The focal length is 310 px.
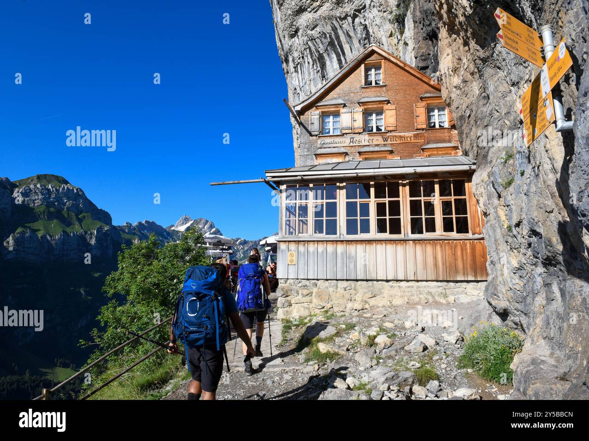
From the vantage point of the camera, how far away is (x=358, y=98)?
1456 cm

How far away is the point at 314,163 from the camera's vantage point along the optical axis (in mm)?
14316

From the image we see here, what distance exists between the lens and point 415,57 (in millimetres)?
15697

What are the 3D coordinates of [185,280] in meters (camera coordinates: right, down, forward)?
(-1.42, 0.79, 4.09)

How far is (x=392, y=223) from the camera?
41.2 feet

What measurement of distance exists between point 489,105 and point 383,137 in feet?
17.4

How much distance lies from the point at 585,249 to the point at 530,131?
180cm

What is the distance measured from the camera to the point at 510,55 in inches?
284

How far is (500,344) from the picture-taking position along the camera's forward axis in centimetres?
574

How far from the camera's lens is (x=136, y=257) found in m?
22.9

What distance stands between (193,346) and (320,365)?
11.7ft

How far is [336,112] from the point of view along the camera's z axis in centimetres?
1474

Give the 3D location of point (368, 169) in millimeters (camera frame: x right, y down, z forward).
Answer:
(2594, -1793, 10909)

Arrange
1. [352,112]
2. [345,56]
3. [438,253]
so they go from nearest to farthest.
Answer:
[438,253]
[352,112]
[345,56]

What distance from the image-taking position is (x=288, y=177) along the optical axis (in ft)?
37.0

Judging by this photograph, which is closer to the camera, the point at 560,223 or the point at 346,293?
the point at 560,223

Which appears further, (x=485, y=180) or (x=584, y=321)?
(x=485, y=180)

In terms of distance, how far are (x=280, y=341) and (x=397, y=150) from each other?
973cm

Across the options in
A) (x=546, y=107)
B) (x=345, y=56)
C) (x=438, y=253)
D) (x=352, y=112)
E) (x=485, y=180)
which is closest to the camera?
(x=546, y=107)

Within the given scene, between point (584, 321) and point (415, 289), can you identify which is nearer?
point (584, 321)

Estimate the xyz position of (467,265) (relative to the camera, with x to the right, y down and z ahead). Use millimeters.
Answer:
(5645, 1489, 10204)

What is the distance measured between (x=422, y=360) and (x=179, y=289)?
10.7 meters

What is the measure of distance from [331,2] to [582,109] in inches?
1136
